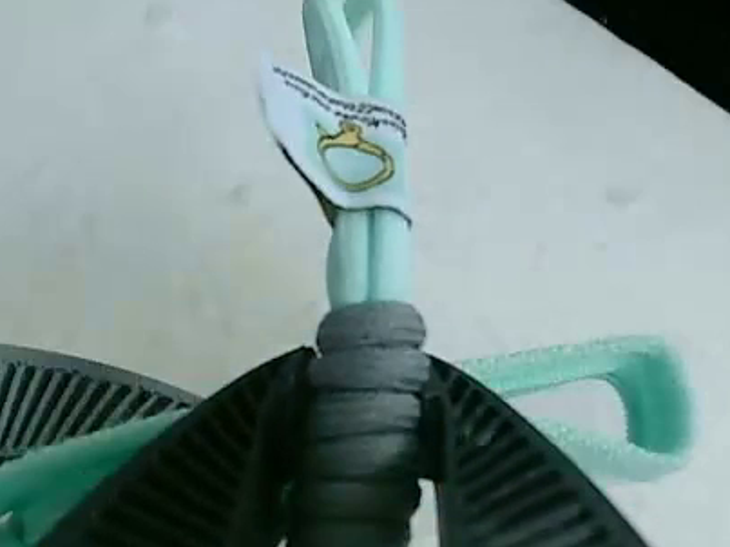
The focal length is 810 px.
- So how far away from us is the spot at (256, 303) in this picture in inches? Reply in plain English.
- It's 15.2 inches away.
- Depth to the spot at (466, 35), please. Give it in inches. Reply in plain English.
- The spot at (466, 35) sits about 19.3 inches away.
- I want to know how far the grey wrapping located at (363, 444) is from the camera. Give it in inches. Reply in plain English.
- The grey wrapping located at (363, 444) sits about 4.9 inches away.
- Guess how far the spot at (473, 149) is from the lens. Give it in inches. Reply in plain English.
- The camera is 17.8 inches from the spot at (473, 149).
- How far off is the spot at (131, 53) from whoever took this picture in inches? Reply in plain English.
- Roughly 17.2 inches.
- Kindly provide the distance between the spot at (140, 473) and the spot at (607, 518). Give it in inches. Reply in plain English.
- My estimate is 2.2 inches.
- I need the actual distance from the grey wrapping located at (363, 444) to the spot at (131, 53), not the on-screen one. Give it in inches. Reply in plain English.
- My estimate is 14.4 inches.
